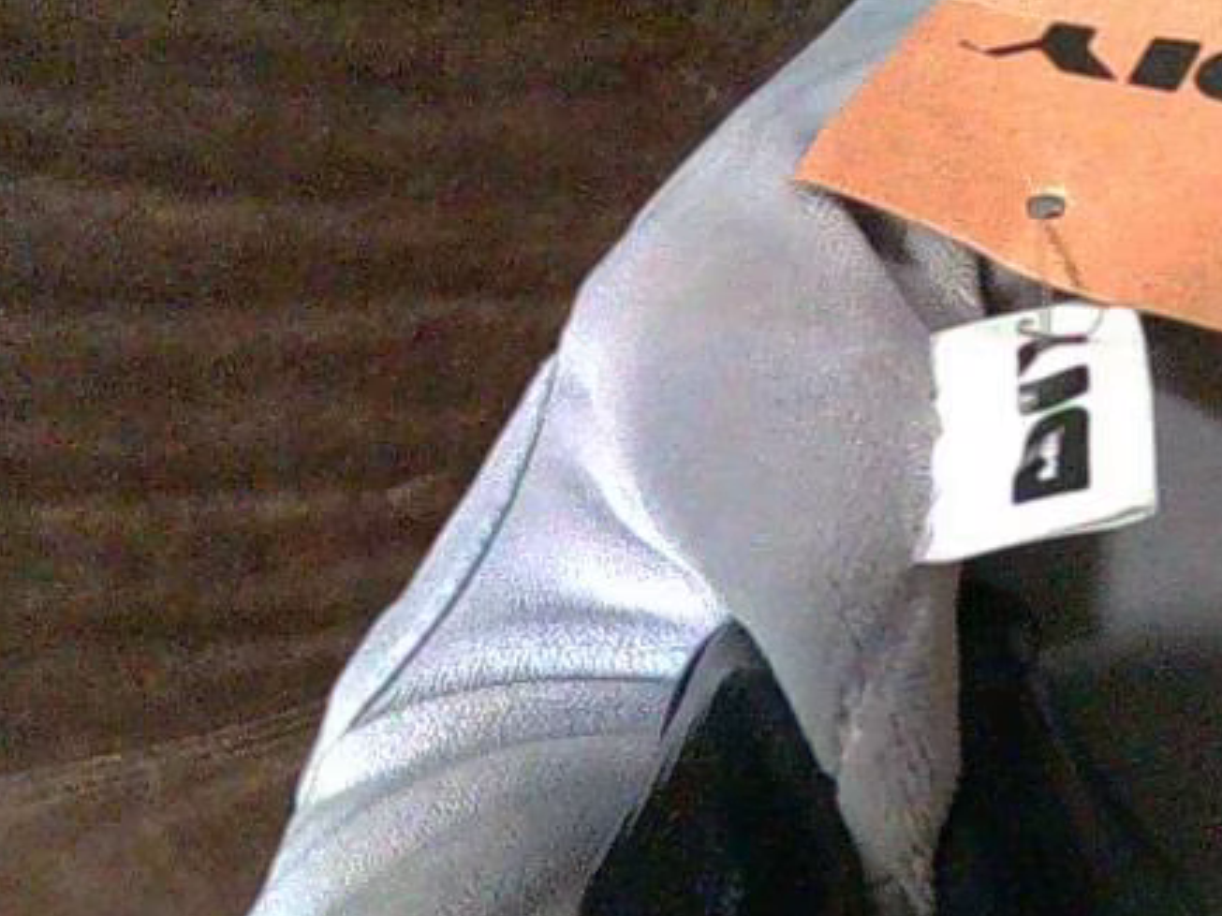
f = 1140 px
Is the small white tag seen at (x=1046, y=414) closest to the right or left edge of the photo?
right
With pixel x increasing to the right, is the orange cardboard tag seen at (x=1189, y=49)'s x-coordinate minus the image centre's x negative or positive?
positive
